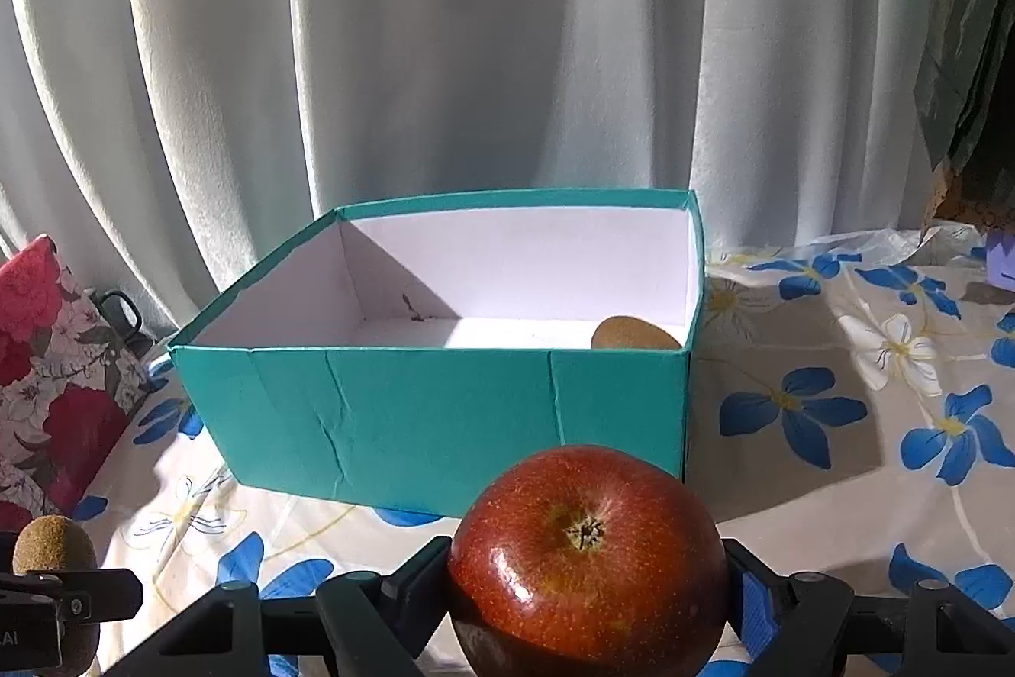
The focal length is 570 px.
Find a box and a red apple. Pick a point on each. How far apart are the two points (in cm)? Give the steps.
Box: at (404, 352), depth ≈ 22.7 cm
Red apple: at (590, 569), depth ≈ 10.3 cm
Gap across the image ≈ 9.3 cm
Depth gap = 22.7 − 10.3 = 12.4 cm
Distance = √(gap across the image² + depth gap²) = √(9.3² + 12.4²) = 15.5 cm
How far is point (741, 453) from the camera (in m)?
0.32
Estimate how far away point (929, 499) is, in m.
0.28
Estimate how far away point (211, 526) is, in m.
0.30
